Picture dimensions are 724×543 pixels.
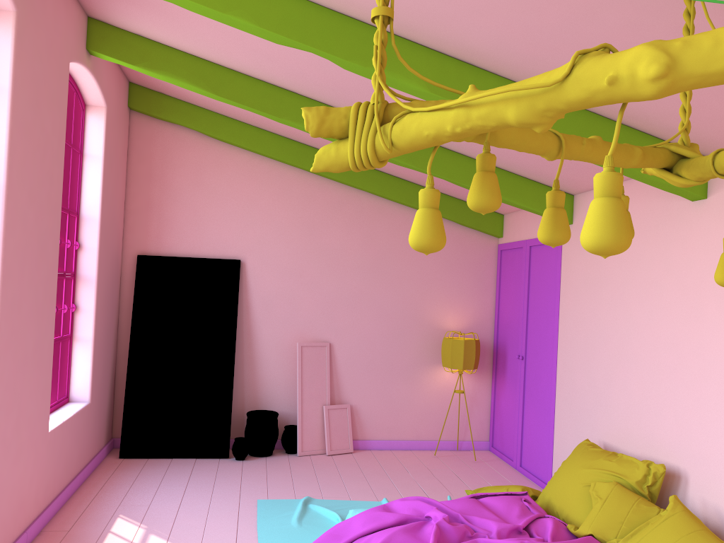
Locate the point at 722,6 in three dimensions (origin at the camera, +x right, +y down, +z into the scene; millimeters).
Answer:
(1542, -1164, 2684)

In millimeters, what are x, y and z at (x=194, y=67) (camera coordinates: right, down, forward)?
(-1455, -1838, 5456)

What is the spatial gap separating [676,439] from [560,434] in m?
1.71

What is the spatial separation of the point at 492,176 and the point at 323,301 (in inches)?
227

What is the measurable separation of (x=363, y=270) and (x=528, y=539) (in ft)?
13.7

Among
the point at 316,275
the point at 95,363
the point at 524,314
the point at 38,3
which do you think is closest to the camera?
the point at 38,3

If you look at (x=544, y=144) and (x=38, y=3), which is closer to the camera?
(x=544, y=144)

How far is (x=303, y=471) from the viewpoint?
656cm

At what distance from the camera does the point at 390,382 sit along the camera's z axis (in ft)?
25.0

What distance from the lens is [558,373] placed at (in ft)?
20.2

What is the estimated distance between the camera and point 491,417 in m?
7.78

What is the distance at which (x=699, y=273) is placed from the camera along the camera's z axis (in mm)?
4261

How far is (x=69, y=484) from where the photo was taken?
17.9ft

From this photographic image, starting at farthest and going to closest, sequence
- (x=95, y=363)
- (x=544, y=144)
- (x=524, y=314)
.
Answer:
1. (x=524, y=314)
2. (x=95, y=363)
3. (x=544, y=144)

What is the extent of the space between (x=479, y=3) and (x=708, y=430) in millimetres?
3053

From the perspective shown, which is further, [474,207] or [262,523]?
[262,523]

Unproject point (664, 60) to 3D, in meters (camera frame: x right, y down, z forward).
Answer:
(0.56, -0.40, 1.16)

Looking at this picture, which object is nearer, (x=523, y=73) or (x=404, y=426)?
(x=523, y=73)

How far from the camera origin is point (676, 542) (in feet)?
12.1

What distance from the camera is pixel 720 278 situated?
205 cm

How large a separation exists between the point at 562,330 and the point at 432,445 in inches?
96.5

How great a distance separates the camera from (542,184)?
5.97 metres

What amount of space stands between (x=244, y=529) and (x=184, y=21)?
12.9 feet
